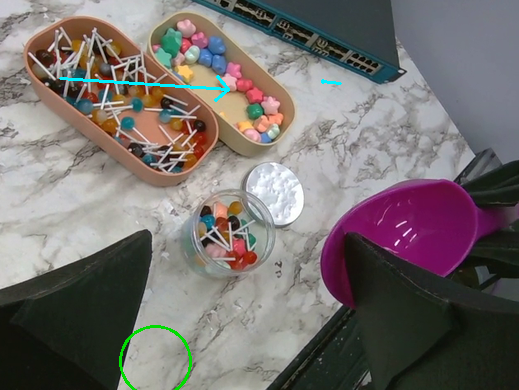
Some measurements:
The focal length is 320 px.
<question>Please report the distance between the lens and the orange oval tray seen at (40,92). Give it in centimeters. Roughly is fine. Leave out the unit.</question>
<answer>30</answer>
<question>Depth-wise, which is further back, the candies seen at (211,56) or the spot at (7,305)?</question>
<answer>candies seen at (211,56)</answer>
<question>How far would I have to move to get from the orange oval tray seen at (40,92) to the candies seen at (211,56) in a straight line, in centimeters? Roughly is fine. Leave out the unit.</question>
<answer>20</answer>
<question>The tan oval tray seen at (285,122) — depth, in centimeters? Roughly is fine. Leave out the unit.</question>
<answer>43</answer>
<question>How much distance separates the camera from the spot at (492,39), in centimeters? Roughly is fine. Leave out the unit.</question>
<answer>59</answer>
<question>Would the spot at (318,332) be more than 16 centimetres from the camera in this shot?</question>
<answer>Yes</answer>
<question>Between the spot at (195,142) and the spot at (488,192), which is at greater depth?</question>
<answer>spot at (195,142)</answer>
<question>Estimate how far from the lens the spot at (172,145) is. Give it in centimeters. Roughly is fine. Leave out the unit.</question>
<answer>36</answer>
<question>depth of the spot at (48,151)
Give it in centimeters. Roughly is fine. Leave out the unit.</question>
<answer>31</answer>
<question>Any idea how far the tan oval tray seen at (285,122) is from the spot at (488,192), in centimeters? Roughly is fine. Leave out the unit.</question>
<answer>27</answer>
